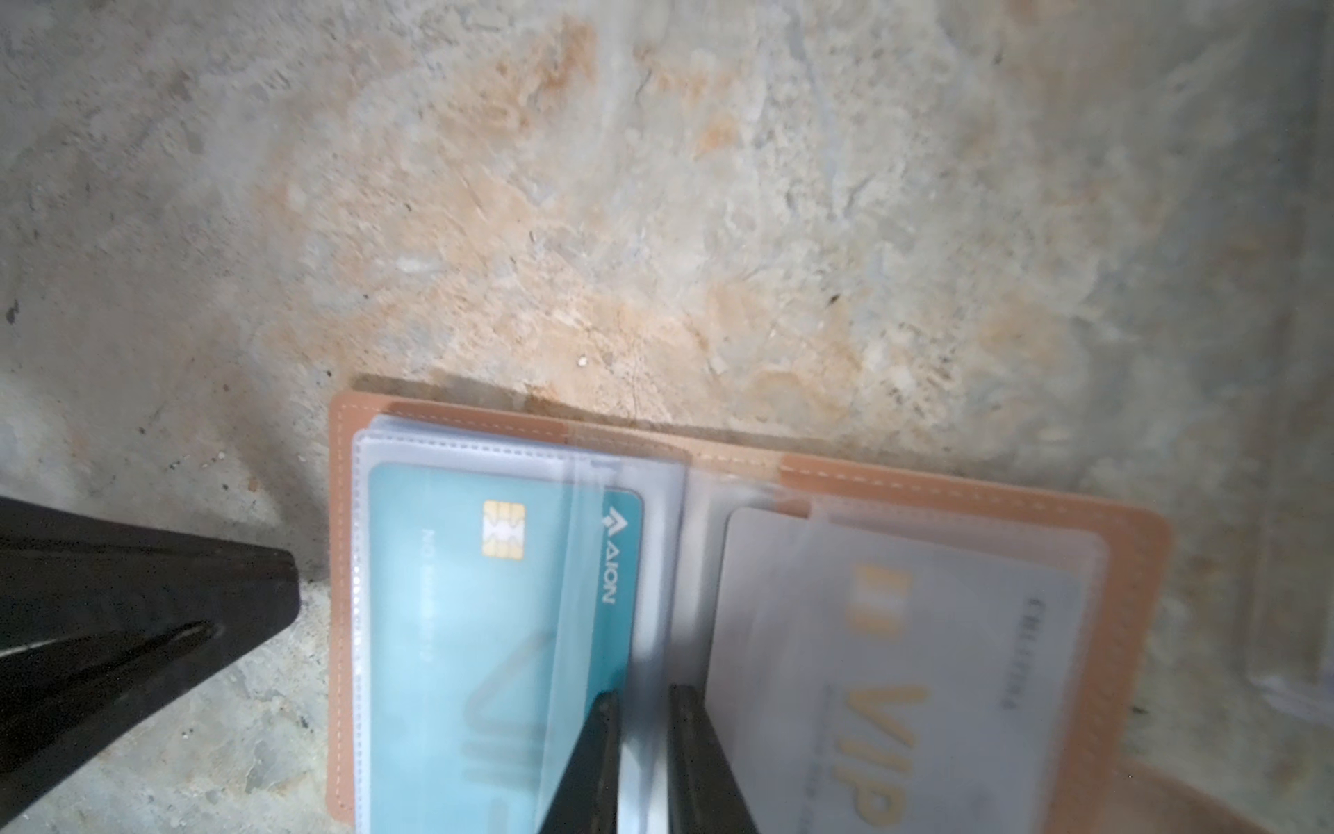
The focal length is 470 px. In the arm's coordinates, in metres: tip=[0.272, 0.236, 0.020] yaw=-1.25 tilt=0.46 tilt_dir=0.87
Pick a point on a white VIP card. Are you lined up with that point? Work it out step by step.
White VIP card: pixel (891, 661)
Going straight down, the gripper lands at: (657, 689)
Offset right in the picture ≈ 0.047 m
Offset up in the picture ≈ 0.011 m
Picture right, in the arm's axes = (cos(yaw), sin(yaw)) = (cos(-1.25), sin(-1.25)) = (0.315, -0.949)
Picture up, in the arm's axes = (-sin(yaw), cos(yaw)) = (0.949, 0.315)
Move = offset right · picture right + offset up · picture up = 0.047 · (0.315, -0.949) + 0.011 · (0.949, 0.315) = (0.025, -0.041) m
Target = tip + move = (0.272, 0.236) + (0.025, -0.041) = (0.297, 0.195) m
Distance to move = √(0.025² + (-0.041)²) = 0.048 m
Lined up (within 0.02 m)? 0.048 ≥ 0.02, so no
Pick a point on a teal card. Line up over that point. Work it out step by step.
Teal card: pixel (474, 536)
Going straight down, the gripper lands at: (657, 689)
Offset right in the picture ≈ -0.041 m
Offset up in the picture ≈ 0.029 m
Picture right, in the arm's axes = (cos(yaw), sin(yaw)) = (cos(-1.25), sin(-1.25)) = (0.315, -0.949)
Picture up, in the arm's axes = (-sin(yaw), cos(yaw)) = (0.949, 0.315)
Move = offset right · picture right + offset up · picture up = -0.041 · (0.315, -0.949) + 0.029 · (0.949, 0.315) = (0.015, 0.048) m
Target = tip + move = (0.272, 0.236) + (0.015, 0.048) = (0.287, 0.284) m
Distance to move = √(0.015² + 0.048²) = 0.050 m
Lined up before the move (within 0.02 m)? 0.050 ≥ 0.02, so no
